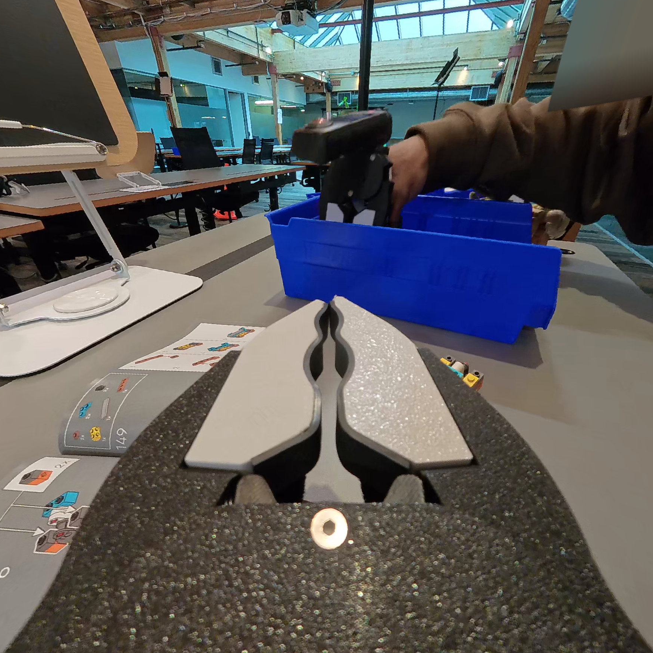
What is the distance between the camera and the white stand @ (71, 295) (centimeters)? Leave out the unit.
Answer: 36.7
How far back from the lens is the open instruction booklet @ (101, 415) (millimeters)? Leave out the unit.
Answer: 188
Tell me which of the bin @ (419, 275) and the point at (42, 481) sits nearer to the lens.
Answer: point at (42, 481)
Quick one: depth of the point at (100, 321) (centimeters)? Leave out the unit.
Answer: 32.8
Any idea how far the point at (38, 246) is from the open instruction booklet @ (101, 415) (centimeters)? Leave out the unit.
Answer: 191.7
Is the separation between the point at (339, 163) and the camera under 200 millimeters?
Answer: no
